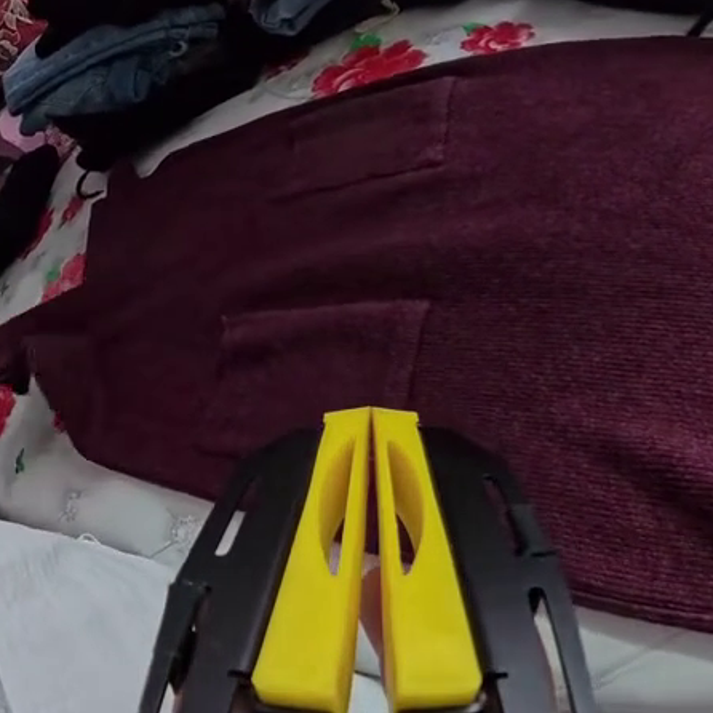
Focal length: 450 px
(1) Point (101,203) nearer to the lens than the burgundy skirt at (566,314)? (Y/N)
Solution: N.
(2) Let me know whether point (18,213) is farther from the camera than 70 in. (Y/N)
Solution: N.
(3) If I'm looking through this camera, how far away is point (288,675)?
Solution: 2 in.
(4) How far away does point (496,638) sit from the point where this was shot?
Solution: 2 in.
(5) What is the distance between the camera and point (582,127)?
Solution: 12 in.
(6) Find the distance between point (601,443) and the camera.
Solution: 9 in.
